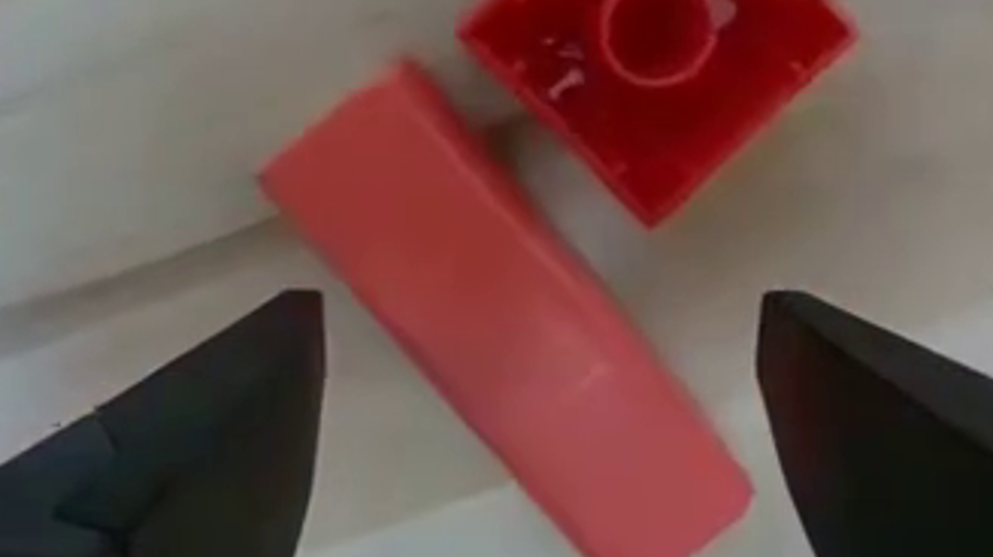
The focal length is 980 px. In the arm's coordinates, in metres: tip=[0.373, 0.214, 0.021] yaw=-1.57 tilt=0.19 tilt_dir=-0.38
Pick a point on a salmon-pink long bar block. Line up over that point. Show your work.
Salmon-pink long bar block: pixel (504, 322)
Going straight down, the gripper lands at: (533, 298)
Offset right in the image ≈ -0.003 m
Offset up in the image ≈ -0.003 m
Image right, in the arm's axes = (cos(yaw), sin(yaw)) = (cos(-1.57), sin(-1.57)) = (0.001, -1.000)
Image up, in the arm's axes = (-sin(yaw), cos(yaw)) = (1.000, 0.001)
Move = offset right · image right + offset up · image up = -0.003 · (0.001, -1.000) + (-0.003) · (1.000, 0.001) = (-0.003, 0.003) m
Target = tip + move = (0.373, 0.214) + (-0.003, 0.003) = (0.370, 0.217) m
Length of the move = √((-0.003)² + 0.003²) = 0.004 m
Lined up to begin with (within 0.02 m)? 0.004 < 0.02, so yes
